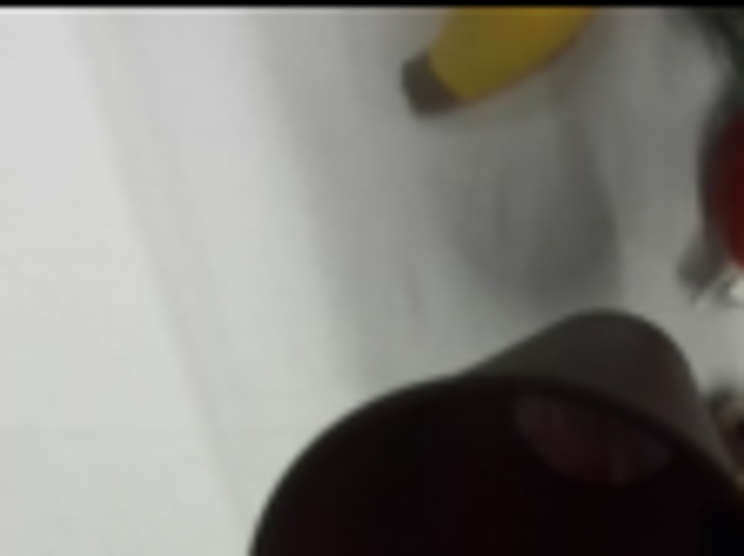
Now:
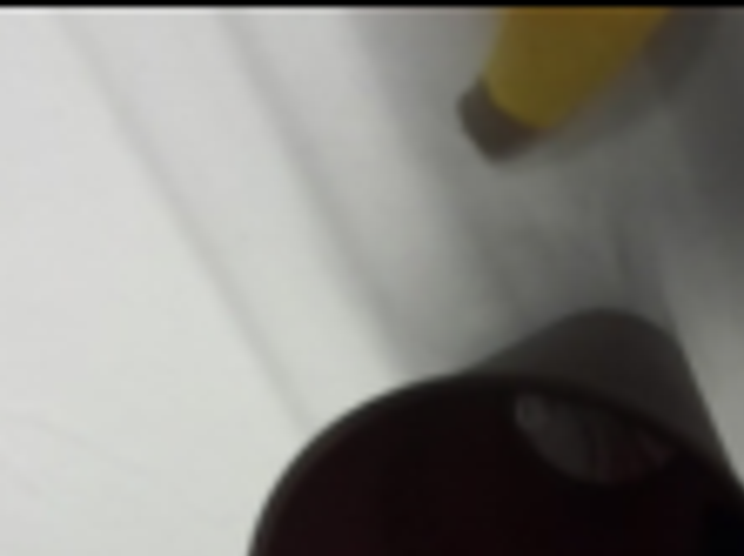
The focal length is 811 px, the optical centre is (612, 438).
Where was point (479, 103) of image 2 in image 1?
[419, 70]
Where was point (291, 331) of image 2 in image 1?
[225, 207]
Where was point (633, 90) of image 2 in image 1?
[532, 90]
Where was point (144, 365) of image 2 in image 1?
[84, 206]
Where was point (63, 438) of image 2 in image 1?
out of view
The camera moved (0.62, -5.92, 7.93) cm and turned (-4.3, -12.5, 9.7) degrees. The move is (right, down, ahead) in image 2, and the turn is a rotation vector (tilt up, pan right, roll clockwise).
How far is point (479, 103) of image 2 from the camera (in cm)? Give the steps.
Same point in image 1: (419, 70)
Lens distortion: small
With the camera's turn undone = (419, 70) rotated by (4.3, 12.5, -9.7) degrees = (531, 32)
Disparity in y = 32 - 103 = -71 px
Pixels from centre = 32 - 438 = -406 px
Depth = (focal length * move down - pixels from centre * move ahead) / disparity = (811 * (-5.92) - (-406) * 7.93) / (-71) = (-4801.12 - (-3219.58)) / (-71) = -1581.54 / (-71) = 22.3 cm
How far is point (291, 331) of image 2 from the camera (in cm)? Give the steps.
Same point in image 1: (225, 207)
Lens distortion: small
With the camera's turn undone = (225, 207) rotated by (4.3, 12.5, -9.7) degrees = (383, 212)
Disparity in y = 212 - 331 = -119 px
Pixels from centre = 212 - 438 = -226 px
Depth = (focal length * move down - pixels from centre * move ahead) / disparity = (811 * (-5.92) - (-226) * 7.93) / (-119) = (-4801.12 - (-1792.18)) / (-119) = -3008.94 / (-119) = 25.3 cm
